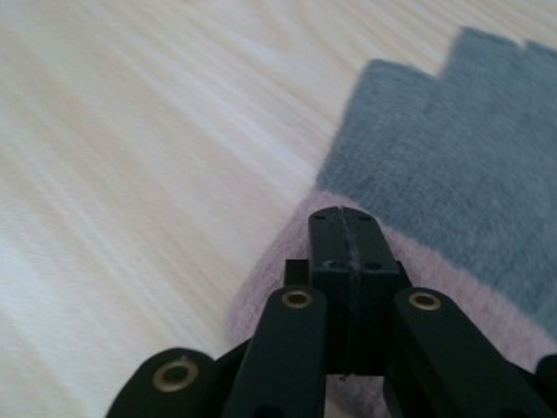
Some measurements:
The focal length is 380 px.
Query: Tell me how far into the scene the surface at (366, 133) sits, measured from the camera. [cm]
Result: about 13 centimetres
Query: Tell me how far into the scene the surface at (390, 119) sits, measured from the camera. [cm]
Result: about 14 centimetres
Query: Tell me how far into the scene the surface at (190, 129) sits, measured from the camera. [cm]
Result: about 14 centimetres
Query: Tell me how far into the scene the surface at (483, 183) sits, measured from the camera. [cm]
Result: about 13 centimetres
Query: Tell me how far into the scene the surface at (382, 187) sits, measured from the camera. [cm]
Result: about 13 centimetres
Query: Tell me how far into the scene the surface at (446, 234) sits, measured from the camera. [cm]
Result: about 12 centimetres
